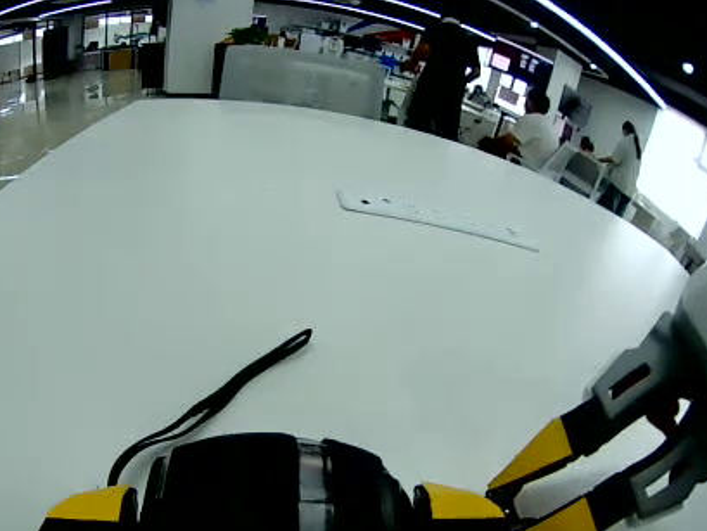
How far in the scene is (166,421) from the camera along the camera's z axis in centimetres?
16.4

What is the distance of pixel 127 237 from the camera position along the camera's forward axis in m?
0.290

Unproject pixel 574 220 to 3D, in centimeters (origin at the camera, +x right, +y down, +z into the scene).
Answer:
(53.1, -12.8, 76.1)

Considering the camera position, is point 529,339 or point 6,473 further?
point 529,339

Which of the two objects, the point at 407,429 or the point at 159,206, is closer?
the point at 407,429

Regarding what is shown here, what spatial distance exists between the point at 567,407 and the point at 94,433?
339mm

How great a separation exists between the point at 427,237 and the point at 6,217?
49.4 centimetres

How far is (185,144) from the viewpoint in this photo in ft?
1.719

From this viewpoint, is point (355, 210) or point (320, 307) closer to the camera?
point (320, 307)

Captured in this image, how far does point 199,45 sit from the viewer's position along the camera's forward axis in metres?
3.610

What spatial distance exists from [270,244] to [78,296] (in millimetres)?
172

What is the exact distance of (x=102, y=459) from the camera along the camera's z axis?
133mm

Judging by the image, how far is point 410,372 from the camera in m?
0.241

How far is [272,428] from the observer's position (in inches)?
7.08

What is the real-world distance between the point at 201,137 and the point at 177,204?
0.272 meters

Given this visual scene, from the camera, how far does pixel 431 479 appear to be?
0.580 ft

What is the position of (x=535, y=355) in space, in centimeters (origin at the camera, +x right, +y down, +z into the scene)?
(16.6, 7.2, 29.5)

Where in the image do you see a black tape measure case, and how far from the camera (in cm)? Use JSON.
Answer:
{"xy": [270, 518], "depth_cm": 7.1}
